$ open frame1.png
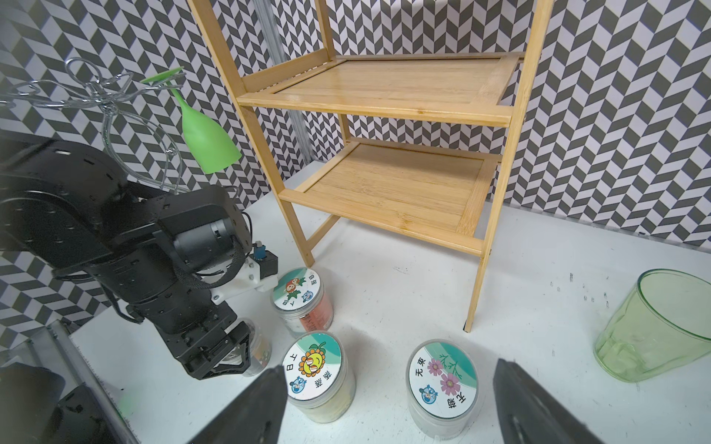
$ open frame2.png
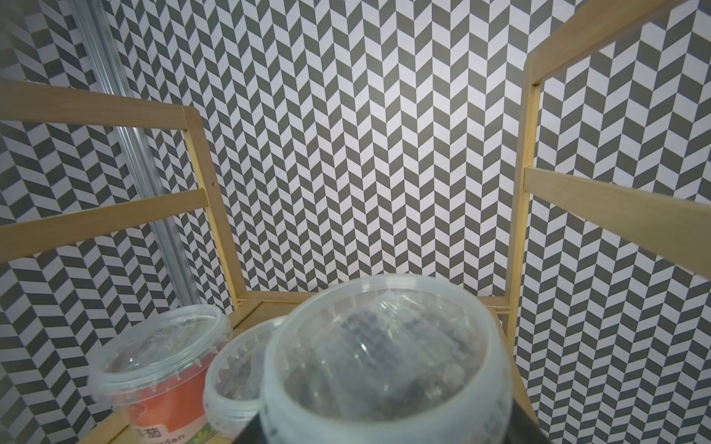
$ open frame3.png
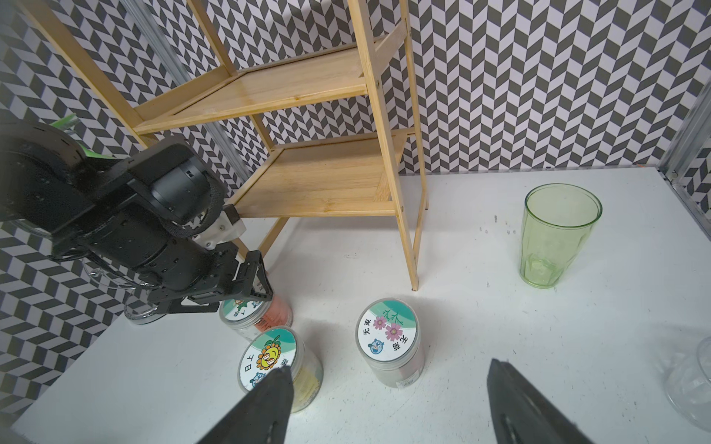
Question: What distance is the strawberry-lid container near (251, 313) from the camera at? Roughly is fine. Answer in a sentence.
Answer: The strawberry-lid container near (251, 313) has a depth from the camera of 37 centimetres.

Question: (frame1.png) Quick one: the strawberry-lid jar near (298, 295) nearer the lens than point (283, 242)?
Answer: Yes.

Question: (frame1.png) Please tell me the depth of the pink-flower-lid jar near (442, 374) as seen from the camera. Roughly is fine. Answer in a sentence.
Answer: The estimated depth of the pink-flower-lid jar near (442, 374) from the camera is 28 centimetres.

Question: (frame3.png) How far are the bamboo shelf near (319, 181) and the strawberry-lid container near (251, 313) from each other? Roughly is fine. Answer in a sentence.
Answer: The strawberry-lid container near (251, 313) lies at a distance from the bamboo shelf near (319, 181) of about 22 centimetres.

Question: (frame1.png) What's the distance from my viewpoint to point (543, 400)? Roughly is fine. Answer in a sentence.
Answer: Measured from the camera, point (543, 400) is 7 centimetres away.

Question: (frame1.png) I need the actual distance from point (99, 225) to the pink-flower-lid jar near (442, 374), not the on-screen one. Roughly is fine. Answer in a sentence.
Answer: The distance from point (99, 225) to the pink-flower-lid jar near (442, 374) is 34 centimetres.

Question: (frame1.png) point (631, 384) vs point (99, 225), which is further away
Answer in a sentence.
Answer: Between point (99, 225) and point (631, 384), the one that lies farther from the camera is point (631, 384).

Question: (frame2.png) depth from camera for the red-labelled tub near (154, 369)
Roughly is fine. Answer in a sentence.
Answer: Measured from the camera, the red-labelled tub near (154, 369) is 14 centimetres away.

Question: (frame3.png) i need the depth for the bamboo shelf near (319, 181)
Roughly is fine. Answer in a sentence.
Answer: The bamboo shelf near (319, 181) is at a depth of 40 centimetres.

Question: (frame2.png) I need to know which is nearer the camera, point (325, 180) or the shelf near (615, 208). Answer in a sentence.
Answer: Of point (325, 180) and the shelf near (615, 208), the shallower in depth is the shelf near (615, 208).

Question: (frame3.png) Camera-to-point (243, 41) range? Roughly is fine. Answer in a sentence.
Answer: Point (243, 41) lies at roughly 59 centimetres from the camera.

